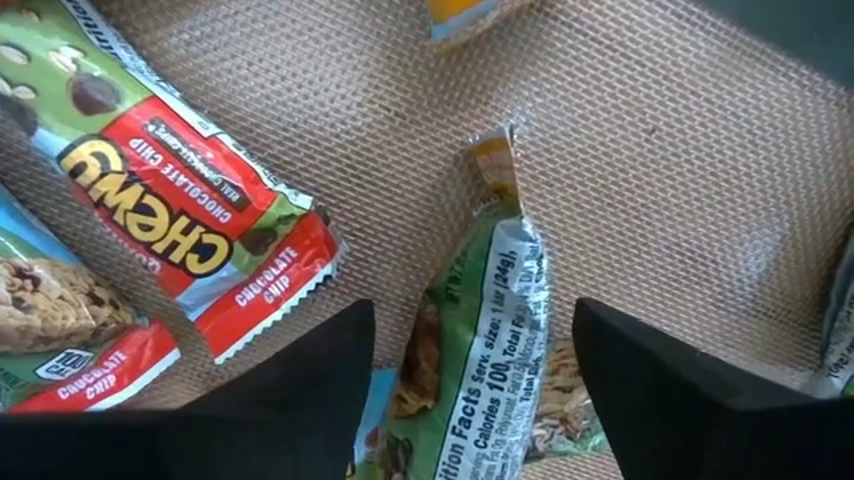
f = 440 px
True or false: from the camera, it is false that the red-and-green bar seen at 188,215 is right of the green-tan bar seen at 493,350?
Answer:
True
To pan the camera from the green-tan bar seen at 493,350 toward the red-and-green bar seen at 188,215, which way should it not turn, left or right?
Answer:
Right
